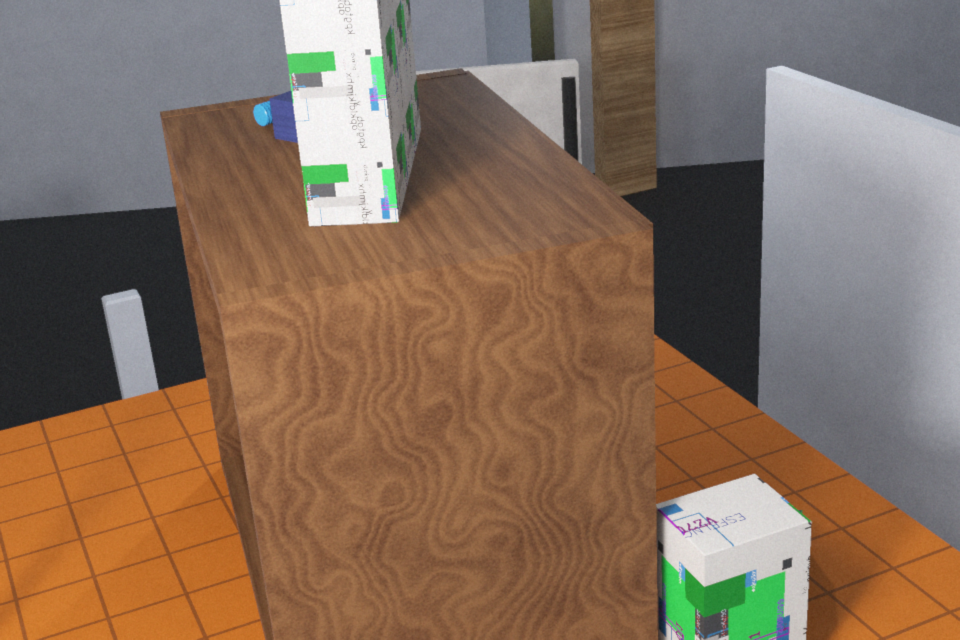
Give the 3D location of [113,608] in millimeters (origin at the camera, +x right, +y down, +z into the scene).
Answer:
(-267, 210, 977)

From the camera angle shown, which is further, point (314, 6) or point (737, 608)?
point (737, 608)

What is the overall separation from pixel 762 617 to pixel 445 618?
0.198 metres

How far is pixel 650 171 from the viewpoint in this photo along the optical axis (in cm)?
430.3

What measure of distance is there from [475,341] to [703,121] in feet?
12.642

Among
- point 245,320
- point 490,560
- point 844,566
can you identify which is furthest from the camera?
point 844,566

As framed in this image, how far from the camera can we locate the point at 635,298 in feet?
2.465

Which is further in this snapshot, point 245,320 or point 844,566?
point 844,566

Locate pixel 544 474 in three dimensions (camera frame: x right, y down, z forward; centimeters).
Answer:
(3.8, 9.0, 78.1)

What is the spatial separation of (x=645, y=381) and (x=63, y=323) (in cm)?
317.3

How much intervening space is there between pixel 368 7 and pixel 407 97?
13.4 centimetres

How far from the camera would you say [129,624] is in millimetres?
959

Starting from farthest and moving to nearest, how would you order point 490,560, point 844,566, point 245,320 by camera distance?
point 844,566
point 490,560
point 245,320

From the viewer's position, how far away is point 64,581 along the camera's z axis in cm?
101.1

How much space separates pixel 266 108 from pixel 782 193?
0.731m

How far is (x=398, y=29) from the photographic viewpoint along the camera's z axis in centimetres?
81.6

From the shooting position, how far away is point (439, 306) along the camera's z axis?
0.717 m

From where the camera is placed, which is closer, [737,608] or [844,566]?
[737,608]

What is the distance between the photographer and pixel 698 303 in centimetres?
354.0

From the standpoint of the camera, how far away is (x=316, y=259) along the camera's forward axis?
2.396 ft

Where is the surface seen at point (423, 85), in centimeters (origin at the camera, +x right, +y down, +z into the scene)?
(-4.3, -18.0, 103.1)

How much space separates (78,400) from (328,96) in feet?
8.894

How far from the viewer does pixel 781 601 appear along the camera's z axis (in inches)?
32.76
